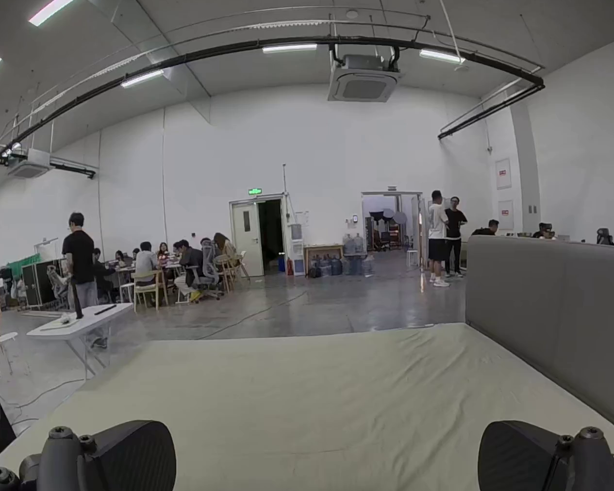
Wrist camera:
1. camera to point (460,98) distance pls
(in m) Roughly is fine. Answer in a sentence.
It's roughly 7.1 m from the lens.
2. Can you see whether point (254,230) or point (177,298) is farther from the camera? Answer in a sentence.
Point (254,230) is the more distant one.
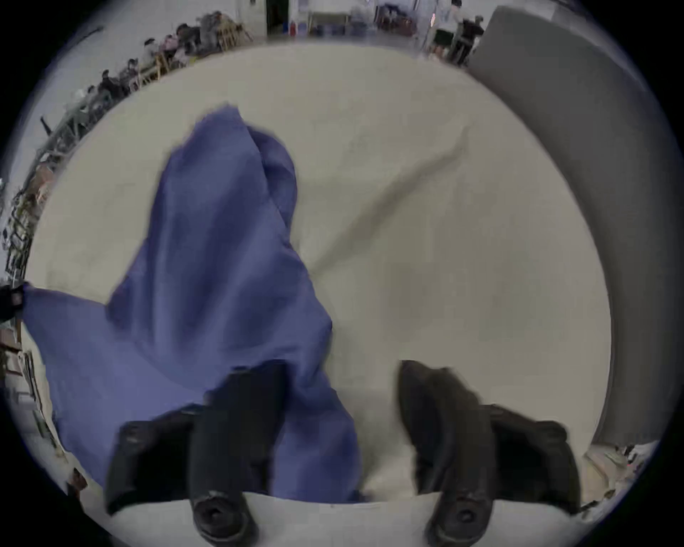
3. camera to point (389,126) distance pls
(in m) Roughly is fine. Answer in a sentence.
It's roughly 0.2 m from the lens.
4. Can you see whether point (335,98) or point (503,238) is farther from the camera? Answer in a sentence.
Point (335,98) is the more distant one.
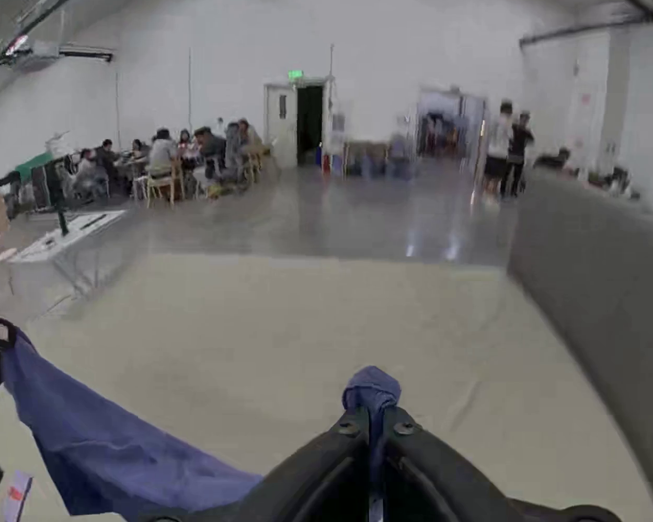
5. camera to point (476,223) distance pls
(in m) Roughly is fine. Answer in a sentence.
It's roughly 3.6 m from the lens.
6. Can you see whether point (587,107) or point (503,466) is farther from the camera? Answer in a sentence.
Point (587,107) is the more distant one.
